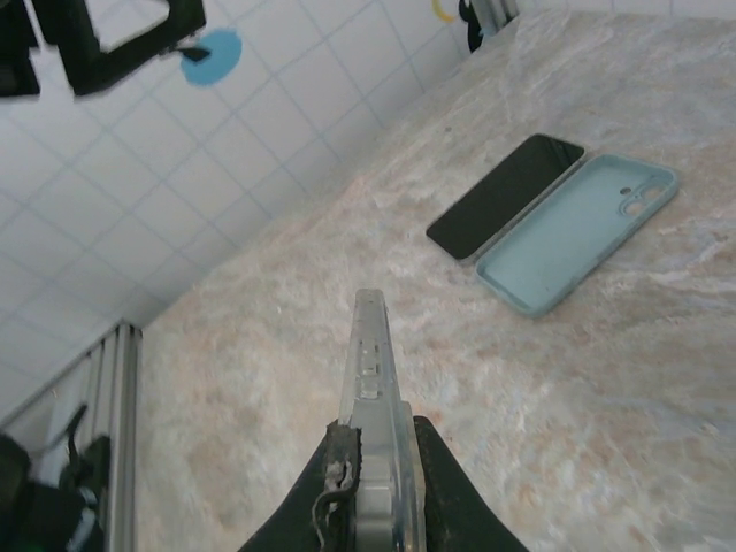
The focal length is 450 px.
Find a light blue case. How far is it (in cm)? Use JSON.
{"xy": [537, 263], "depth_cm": 34.5}
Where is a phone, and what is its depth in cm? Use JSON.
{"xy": [541, 163], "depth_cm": 39.9}
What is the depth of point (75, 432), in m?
0.524
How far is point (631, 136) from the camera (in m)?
0.376
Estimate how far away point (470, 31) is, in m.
0.673
